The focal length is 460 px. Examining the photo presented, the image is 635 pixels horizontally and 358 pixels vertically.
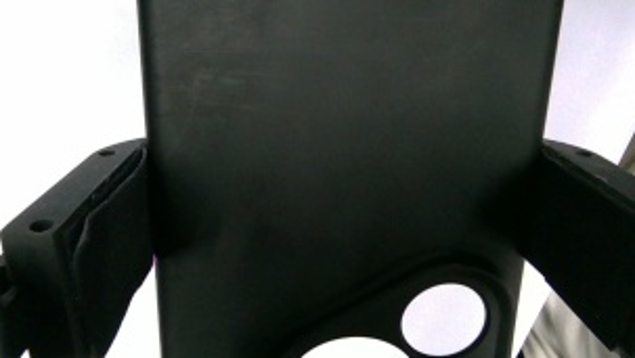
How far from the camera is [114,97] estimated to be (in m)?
0.192

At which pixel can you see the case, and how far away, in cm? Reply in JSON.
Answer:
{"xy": [348, 99], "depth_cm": 7.6}

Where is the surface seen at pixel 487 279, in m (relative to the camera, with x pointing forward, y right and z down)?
(0.088, 0.032, 0.019)

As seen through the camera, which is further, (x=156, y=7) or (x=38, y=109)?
(x=38, y=109)

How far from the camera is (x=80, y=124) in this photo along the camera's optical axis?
0.636ft

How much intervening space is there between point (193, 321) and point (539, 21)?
83mm

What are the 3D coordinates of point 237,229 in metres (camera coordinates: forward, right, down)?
(0.081, -0.014, 0.009)

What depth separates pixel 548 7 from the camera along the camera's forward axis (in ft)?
0.248

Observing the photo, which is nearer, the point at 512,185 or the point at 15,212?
the point at 512,185

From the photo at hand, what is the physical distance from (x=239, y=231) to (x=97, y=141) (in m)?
0.143

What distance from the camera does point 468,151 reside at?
80mm

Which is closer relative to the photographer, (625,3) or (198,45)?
(198,45)

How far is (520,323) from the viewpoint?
237 millimetres

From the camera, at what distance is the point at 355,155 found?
3.10 inches

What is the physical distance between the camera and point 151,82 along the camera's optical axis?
7.4 centimetres

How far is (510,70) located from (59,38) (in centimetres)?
18.0

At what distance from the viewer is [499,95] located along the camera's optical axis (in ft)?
0.257

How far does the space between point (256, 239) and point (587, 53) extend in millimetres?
194
